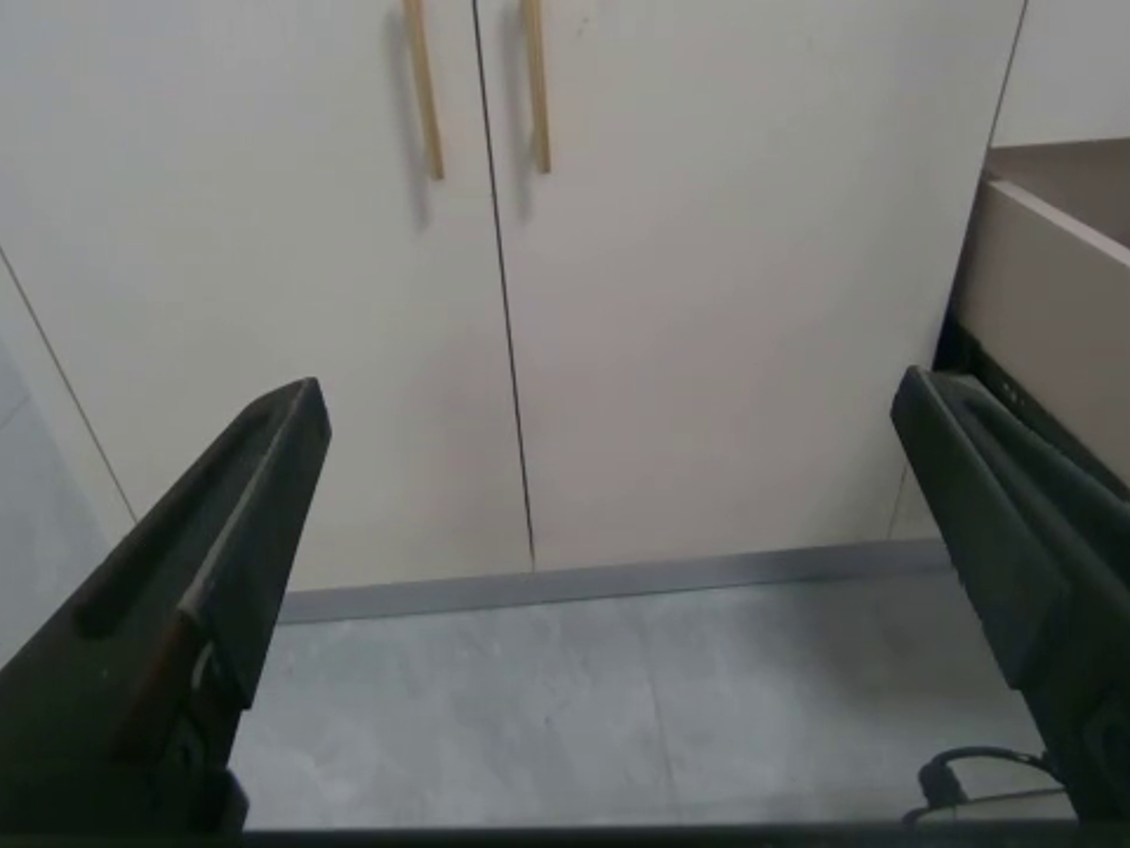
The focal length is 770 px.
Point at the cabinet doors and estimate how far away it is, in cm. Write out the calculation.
Location: (479, 260)
Edge pixels: (29, 304), (498, 255)
Size in pixels = √((498 − 29)² + (304 − 255)²) = 472 px
Physical size ≈ 39.1 cm
Depth = focal length × physical size ÷ size in pixels = 770 × 39.1 ÷ 472 = 63.8 cm
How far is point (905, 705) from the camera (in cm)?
86.0
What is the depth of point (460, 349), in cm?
70.3
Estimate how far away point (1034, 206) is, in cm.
61.8
